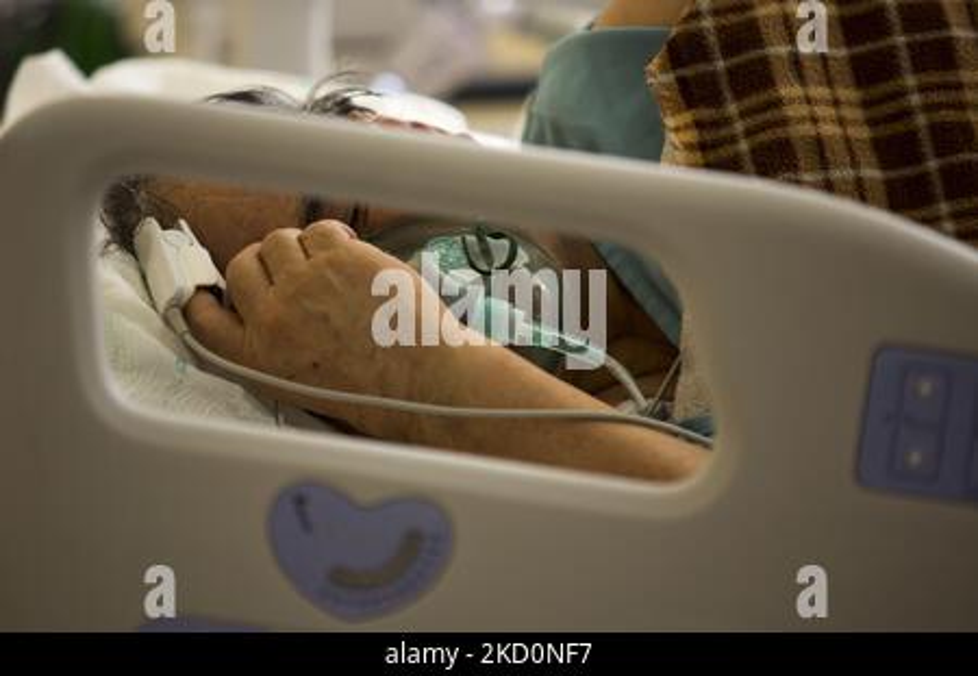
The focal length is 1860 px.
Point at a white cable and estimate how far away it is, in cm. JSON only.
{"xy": [420, 405], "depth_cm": 90.0}
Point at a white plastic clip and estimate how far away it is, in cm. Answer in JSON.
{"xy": [174, 264], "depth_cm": 101.8}
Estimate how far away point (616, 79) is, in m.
1.185
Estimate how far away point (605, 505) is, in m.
0.825
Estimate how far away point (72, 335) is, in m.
0.822
